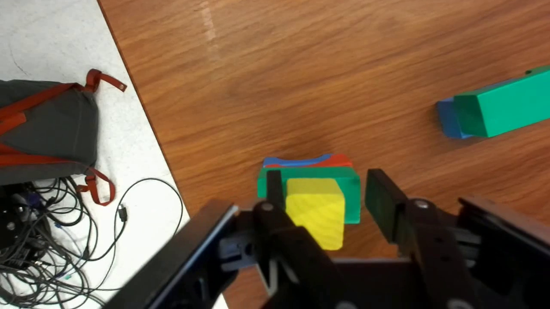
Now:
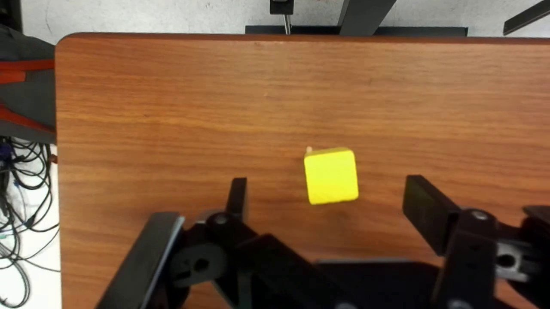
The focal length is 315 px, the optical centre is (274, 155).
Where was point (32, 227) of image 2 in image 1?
[90, 258]
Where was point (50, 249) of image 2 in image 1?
[114, 270]
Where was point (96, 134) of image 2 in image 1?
[161, 48]
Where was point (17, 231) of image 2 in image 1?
[78, 266]
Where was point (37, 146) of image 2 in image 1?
[61, 183]
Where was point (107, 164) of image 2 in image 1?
[181, 71]
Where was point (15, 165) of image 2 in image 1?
[49, 208]
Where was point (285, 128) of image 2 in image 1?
out of view
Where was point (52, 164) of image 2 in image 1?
[82, 193]
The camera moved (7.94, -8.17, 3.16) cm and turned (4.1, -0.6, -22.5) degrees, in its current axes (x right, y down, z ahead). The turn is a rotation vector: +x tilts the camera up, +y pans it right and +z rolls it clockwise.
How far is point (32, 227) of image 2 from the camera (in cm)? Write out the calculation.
In image 1: (90, 258)
Lens distortion: small
With the camera's turn undone = (90, 258) rotated by (-4.1, 0.6, 22.5) degrees = (61, 203)
Shift in x = 61 - 32 = 29 px
Pixels from centre = 61 - 274 = -213 px
Depth = (focal length · move right - pixels from centre · move ahead) / shift = (315 · 7.94 - (-213) · 3.16) / 29 = (2501.1 - (-673.08)) / 29 = 3174.18 / 29 = 109.5 cm
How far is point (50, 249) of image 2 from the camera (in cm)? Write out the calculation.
In image 1: (114, 270)
Lens distortion: small
With the camera's turn undone = (114, 270) rotated by (-4.1, 0.6, 22.5) degrees = (78, 223)
Shift in x = 78 - 50 = 28 px
Pixels from centre = 78 - 274 = -196 px
Depth = (focal length · move right - pixels from centre · move ahead) / shift = (315 · 7.94 - (-196) · 3.16) / 28 = (2501.1 - (-619.36)) / 28 = 3120.46 / 28 = 111.4 cm
